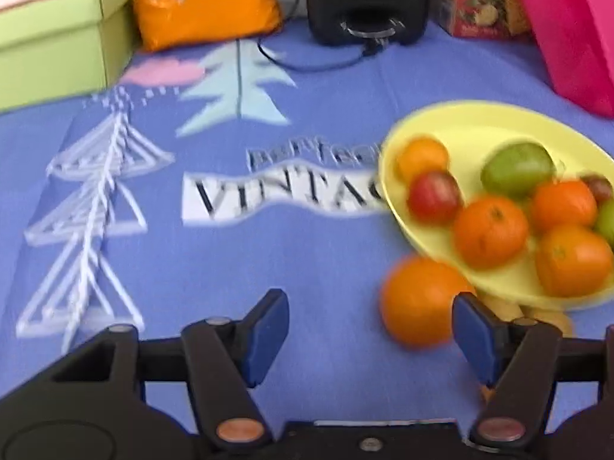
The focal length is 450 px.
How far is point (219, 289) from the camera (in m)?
0.221
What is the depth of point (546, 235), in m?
0.235
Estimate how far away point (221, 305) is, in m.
0.215
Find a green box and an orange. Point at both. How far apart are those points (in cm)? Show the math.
Green box: at (71, 42), depth: about 31.7 cm
Orange: at (417, 295), depth: about 19.6 cm
Gap across the image: about 33.6 cm
Depth gap = 31.7 - 19.6 = 12.1 cm
Total distance = sqrt(gap across the image^2 + depth gap^2) = sqrt(33.6^2 + 12.1^2) = 35.7 cm
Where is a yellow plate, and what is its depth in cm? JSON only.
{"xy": [473, 128], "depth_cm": 34.8}
